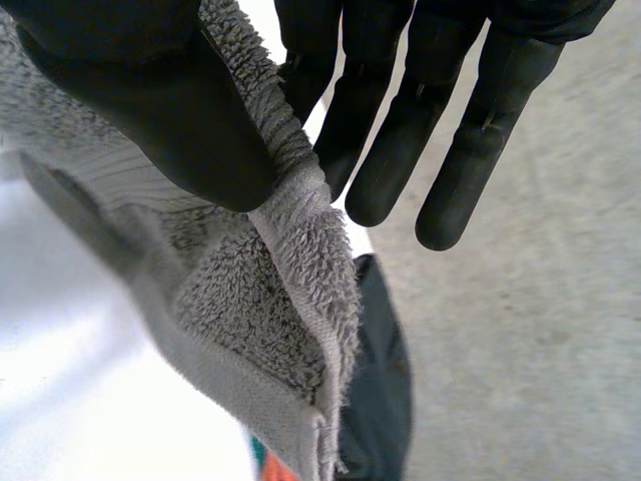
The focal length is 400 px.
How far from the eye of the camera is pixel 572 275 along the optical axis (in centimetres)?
61.7

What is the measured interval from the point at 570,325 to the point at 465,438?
32.4cm

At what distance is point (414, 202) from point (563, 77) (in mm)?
285

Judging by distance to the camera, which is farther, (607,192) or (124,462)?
(607,192)

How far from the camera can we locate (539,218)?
24.32 inches

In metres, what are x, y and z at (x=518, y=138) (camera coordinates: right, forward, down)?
(0.308, 0.601, -0.151)

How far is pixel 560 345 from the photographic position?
2.149 ft

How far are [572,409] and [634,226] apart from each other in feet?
1.088

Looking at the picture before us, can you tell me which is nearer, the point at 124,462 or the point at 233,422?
the point at 124,462

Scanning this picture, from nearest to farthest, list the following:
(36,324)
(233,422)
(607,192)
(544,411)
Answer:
(36,324) → (233,422) → (607,192) → (544,411)

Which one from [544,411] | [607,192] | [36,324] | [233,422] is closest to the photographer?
[36,324]

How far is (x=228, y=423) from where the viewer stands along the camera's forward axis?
388mm

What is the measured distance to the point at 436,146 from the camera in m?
0.661

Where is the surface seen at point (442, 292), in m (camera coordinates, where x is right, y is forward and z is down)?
(0.231, 0.727, 0.101)

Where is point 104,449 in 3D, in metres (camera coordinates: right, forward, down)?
(-0.157, 0.289, 0.157)

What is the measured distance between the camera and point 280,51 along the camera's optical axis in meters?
0.643

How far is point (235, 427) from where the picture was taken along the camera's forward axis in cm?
39.4

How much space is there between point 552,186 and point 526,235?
8.6cm

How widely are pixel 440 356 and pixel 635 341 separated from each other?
308 mm

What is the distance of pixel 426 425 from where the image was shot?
2.712 ft

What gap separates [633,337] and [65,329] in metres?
0.747

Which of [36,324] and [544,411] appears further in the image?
[544,411]

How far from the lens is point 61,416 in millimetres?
271
